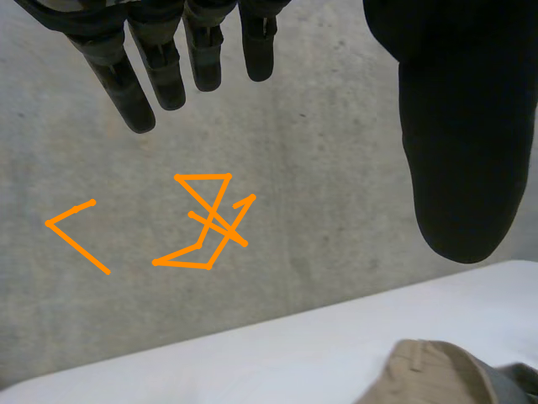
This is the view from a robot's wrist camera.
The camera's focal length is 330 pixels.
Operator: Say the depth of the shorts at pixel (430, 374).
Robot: 0.430 m
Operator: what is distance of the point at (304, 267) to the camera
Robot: 0.729 m
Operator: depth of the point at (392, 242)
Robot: 0.786 m
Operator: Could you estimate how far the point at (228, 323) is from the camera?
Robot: 0.691 m
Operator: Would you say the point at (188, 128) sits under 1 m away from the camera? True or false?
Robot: True
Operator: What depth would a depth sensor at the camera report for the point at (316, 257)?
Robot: 0.735 m
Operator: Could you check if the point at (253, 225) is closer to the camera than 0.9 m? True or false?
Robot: True
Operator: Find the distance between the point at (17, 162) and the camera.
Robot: 0.575 m
